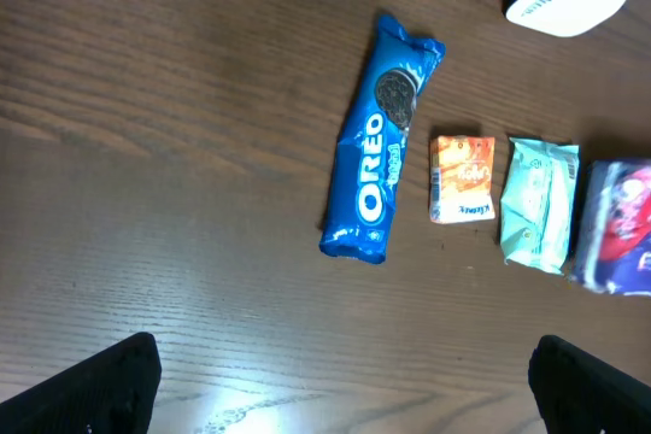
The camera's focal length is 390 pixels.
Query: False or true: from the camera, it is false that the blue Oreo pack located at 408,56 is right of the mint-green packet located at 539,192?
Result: True
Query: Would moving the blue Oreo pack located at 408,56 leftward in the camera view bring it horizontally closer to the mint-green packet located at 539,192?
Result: No
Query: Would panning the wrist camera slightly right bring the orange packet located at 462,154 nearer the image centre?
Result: Yes
